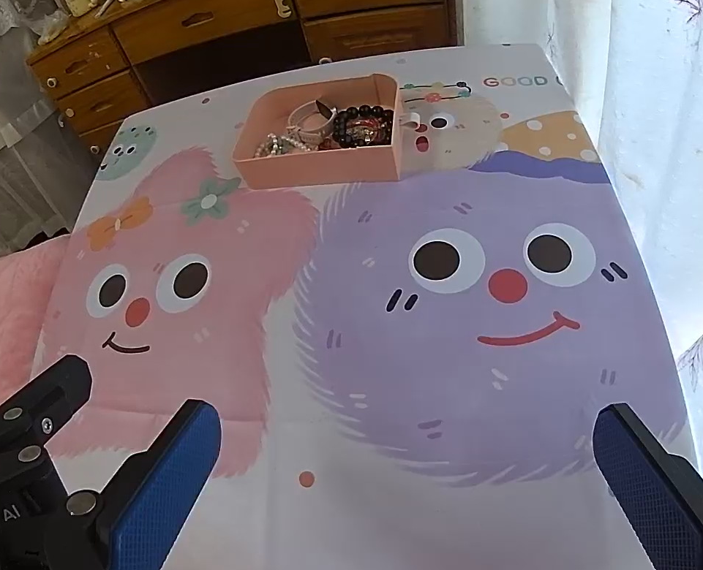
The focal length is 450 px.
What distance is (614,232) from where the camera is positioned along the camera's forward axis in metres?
0.371

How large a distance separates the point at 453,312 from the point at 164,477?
0.311 m

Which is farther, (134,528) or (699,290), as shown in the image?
(699,290)

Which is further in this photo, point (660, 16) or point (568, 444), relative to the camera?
point (568, 444)

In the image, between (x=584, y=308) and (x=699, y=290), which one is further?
(x=584, y=308)

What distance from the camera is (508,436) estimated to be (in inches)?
12.09

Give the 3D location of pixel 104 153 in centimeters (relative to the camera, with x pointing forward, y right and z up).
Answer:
(130.5, -84.6, 43.6)

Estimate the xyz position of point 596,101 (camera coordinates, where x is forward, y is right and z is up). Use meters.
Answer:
(0.414, 0.266, 0.207)

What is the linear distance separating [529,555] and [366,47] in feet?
3.543

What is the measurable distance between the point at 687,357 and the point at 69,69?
149.0 cm

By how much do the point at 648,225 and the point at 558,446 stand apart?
0.695 ft

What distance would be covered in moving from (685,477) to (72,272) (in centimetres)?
62.0

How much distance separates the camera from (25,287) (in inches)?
27.90

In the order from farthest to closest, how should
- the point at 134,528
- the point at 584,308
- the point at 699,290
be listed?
1. the point at 584,308
2. the point at 699,290
3. the point at 134,528

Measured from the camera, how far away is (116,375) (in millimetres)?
412

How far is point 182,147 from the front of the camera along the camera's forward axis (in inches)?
22.66

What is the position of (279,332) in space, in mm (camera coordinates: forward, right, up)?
(394, -64, -42)

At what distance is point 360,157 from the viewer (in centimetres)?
43.1

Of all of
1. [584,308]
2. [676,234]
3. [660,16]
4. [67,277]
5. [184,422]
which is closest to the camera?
[184,422]

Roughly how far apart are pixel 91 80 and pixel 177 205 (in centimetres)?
92.7

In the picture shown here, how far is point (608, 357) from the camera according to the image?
31.6 centimetres

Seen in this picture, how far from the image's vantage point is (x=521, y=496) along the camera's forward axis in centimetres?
28.3

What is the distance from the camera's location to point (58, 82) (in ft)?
3.426
